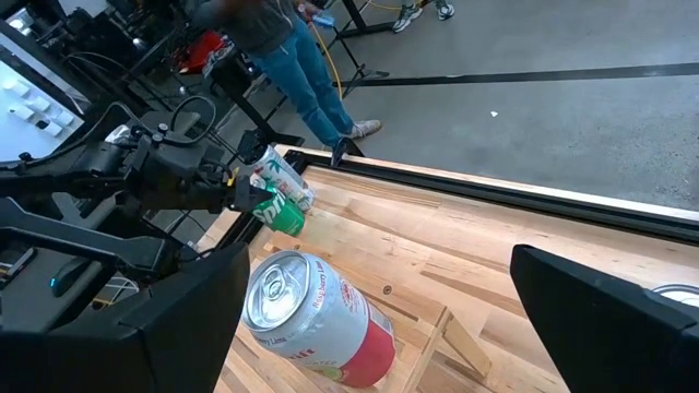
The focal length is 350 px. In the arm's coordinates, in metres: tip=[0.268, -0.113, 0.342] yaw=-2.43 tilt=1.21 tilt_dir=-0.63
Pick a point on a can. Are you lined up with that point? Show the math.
Can: at (311, 320)
Spot straight below the gripper: below the picture
Gap right in the picture ≈ -0.087 m
Gap up in the picture ≈ 0.031 m
Picture right, in the arm's axes = (cos(yaw), sin(yaw)) = (cos(-2.43), sin(-2.43)) = (-0.757, -0.653)
Picture up, in the arm's axes = (-sin(yaw), cos(yaw)) = (0.653, -0.757)
Move = gap right × picture right + gap up × picture up = -0.087 × (-0.757, -0.653) + 0.031 × (0.653, -0.757) = (0.086, 0.033) m
Target = tip + move = (0.268, -0.113) + (0.086, 0.033) = (0.354, -0.080) m
Length of the move = √(0.086² + 0.033²) = 0.092 m
Lined up (within 0.02 m)? 0.092 ≥ 0.02, so no
